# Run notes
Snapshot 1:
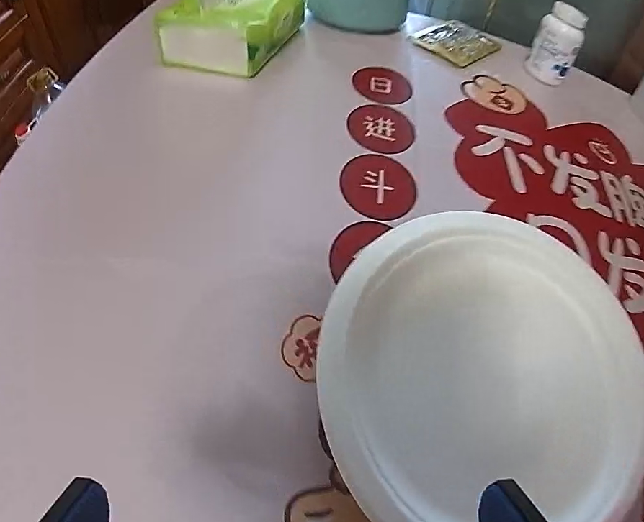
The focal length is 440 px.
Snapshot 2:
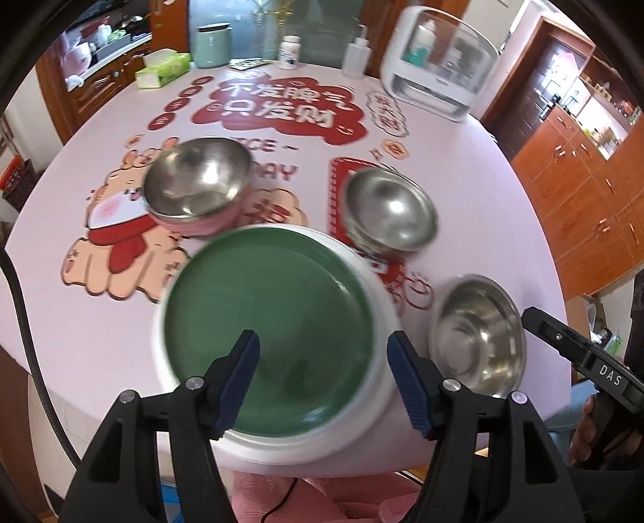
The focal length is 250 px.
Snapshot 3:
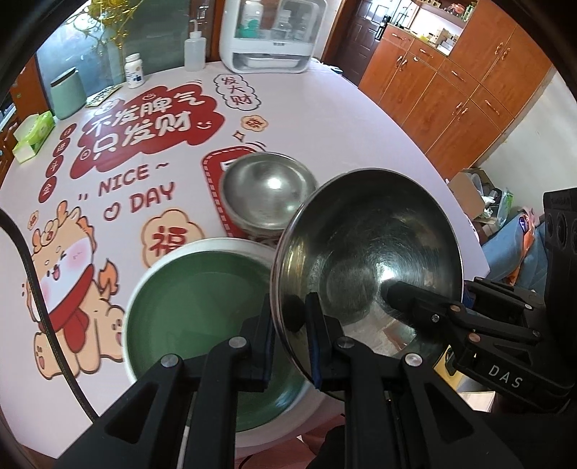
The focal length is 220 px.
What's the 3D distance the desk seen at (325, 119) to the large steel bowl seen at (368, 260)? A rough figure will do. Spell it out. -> Sixteen inches.
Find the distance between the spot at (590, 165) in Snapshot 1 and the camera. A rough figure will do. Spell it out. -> Fifteen inches.
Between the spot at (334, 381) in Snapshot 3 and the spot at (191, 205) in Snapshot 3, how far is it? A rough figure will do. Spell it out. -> Eleven inches.
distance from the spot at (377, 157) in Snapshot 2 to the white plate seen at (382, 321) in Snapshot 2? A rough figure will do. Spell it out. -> Eleven inches.
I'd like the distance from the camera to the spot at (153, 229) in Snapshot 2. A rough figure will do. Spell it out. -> Ten inches.
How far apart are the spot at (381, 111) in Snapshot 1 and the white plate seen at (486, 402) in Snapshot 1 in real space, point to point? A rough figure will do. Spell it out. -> Ten inches.
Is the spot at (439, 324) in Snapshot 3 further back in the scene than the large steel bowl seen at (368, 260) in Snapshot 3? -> No.
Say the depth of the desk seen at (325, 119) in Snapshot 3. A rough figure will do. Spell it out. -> Seventeen inches.
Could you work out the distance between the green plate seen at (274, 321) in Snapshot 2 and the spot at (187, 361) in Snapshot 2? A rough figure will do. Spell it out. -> Three inches.
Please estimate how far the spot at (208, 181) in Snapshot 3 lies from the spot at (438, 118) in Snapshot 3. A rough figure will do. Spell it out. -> Seventy-three inches.
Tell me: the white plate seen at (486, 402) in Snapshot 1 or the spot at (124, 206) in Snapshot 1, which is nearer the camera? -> The white plate seen at (486, 402) in Snapshot 1.
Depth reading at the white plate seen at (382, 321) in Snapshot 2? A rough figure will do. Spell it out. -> Nine inches.
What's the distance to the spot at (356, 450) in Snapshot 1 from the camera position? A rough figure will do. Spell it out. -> Eight inches.
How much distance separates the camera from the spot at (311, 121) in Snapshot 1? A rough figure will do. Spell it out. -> Fourteen inches.
